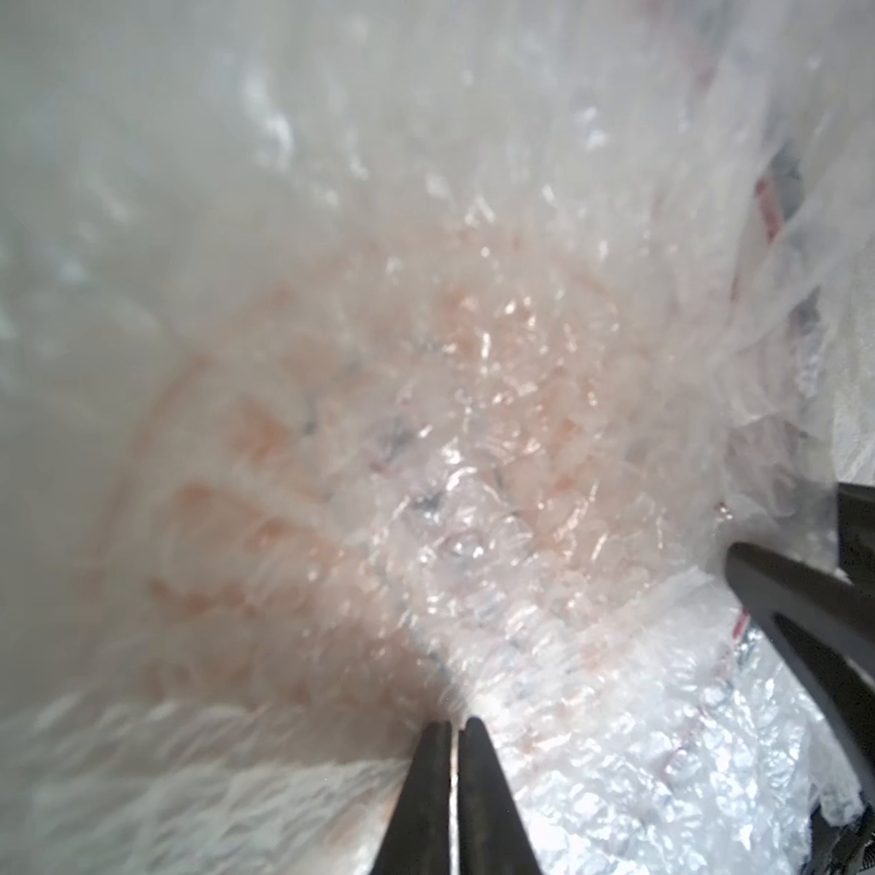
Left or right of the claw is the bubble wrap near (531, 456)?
right
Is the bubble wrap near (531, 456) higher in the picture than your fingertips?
yes
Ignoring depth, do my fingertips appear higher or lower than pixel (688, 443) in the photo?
lower
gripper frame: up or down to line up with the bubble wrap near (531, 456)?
up
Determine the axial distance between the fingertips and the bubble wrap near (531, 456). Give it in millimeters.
12
